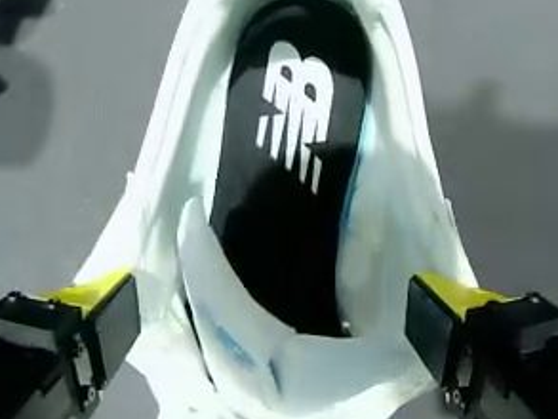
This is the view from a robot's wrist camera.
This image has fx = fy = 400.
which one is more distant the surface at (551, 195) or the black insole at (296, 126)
the surface at (551, 195)
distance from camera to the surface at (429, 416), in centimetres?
22.1 cm
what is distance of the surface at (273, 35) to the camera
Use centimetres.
15.7 cm
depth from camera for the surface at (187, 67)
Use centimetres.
12.1 cm
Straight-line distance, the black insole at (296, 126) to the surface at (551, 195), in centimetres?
15.7 cm
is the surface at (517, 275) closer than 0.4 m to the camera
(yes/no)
yes
